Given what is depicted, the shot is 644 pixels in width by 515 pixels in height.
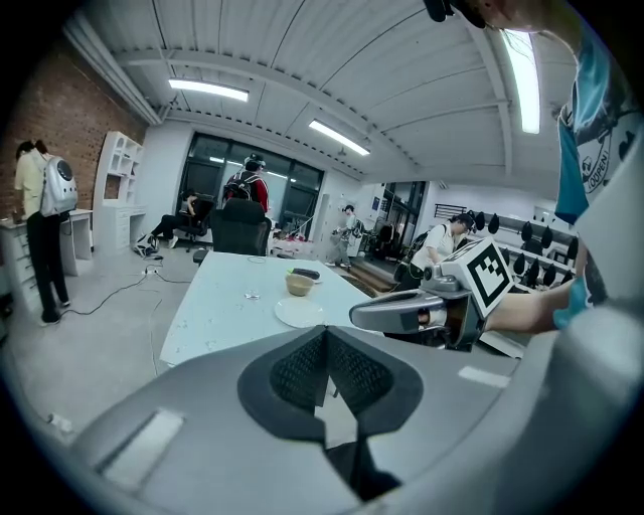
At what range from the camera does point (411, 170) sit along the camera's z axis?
2823mm

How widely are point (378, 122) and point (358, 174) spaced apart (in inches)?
93.44

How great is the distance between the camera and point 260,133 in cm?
272.1

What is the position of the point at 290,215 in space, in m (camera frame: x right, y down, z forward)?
(-0.912, -1.000, 3.987)

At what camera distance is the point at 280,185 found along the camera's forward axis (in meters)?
3.650

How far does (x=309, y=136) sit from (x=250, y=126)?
1355mm

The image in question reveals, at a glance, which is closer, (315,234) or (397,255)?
(315,234)

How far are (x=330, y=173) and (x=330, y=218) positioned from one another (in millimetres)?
1308

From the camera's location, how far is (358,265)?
13.018ft

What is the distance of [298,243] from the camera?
3733 millimetres

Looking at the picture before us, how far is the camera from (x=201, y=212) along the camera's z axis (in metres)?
2.503

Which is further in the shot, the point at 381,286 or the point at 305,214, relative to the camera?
the point at 305,214

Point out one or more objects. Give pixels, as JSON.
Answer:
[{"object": "bystander", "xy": [40, 226]}]

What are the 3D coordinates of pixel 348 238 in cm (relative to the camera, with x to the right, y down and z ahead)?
(66.6, -37.4, 406.6)

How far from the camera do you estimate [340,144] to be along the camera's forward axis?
114.66 inches

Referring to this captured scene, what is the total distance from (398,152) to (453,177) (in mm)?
1184

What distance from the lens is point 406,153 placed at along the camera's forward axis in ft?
8.272

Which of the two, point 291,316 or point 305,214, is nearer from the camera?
point 291,316
